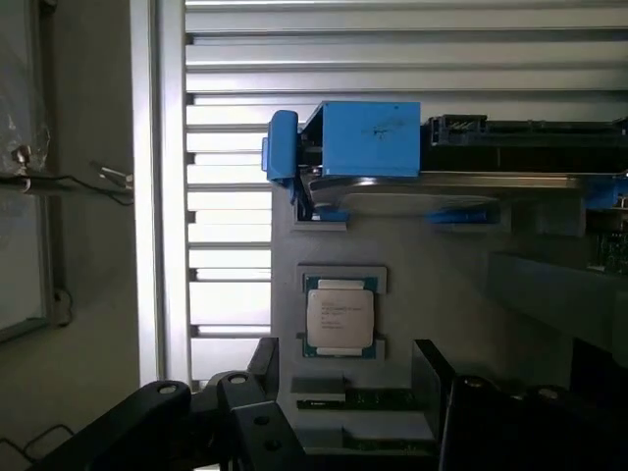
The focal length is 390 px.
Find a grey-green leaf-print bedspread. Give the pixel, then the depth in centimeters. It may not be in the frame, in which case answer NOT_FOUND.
NOT_FOUND

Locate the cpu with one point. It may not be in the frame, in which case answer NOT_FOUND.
(340, 317)

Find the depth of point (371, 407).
Roughly 24.0 centimeters.

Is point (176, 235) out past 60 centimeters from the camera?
No.

